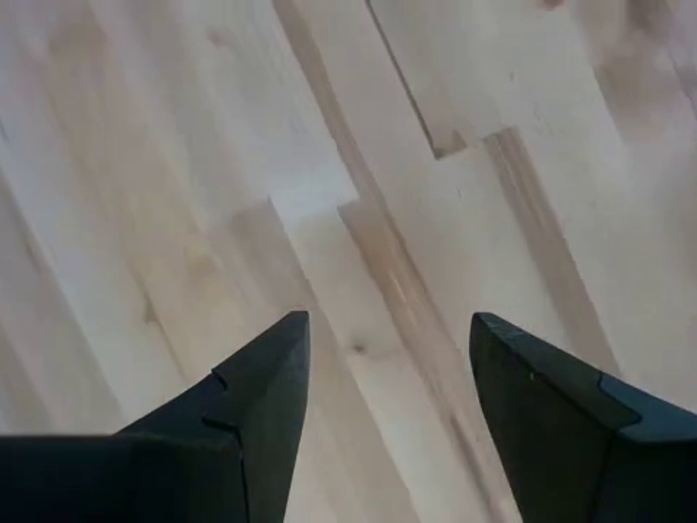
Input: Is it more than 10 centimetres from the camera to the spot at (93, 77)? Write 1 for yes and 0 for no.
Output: 1
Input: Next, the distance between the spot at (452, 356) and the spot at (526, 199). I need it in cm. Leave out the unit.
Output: 9.1
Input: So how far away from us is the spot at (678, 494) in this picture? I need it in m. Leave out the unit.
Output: 0.047
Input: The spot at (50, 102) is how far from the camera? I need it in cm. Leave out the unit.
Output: 26.0
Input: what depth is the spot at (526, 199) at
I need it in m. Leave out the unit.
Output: 0.240
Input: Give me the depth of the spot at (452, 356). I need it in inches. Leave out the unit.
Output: 10.0
